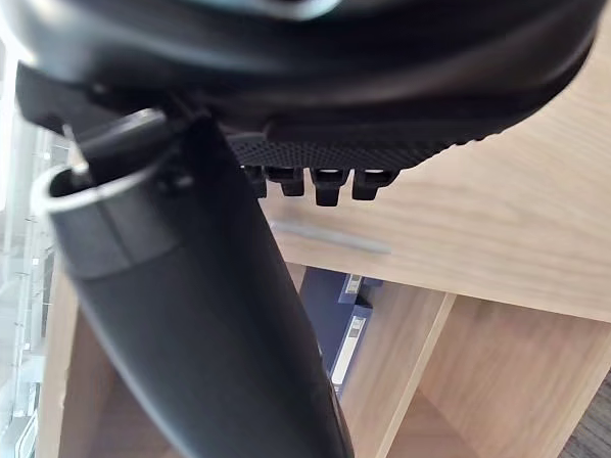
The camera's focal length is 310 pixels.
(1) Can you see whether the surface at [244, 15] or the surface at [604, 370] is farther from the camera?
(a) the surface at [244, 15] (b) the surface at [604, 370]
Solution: (b)
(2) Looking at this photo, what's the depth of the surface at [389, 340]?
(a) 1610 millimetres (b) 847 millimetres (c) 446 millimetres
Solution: (c)
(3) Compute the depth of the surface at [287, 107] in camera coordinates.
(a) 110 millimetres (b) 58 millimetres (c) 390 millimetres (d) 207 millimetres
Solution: (b)
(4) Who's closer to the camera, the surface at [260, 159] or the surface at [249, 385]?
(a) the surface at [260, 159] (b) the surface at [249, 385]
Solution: (b)
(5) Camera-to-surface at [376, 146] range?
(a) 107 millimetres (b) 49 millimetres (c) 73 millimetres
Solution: (c)
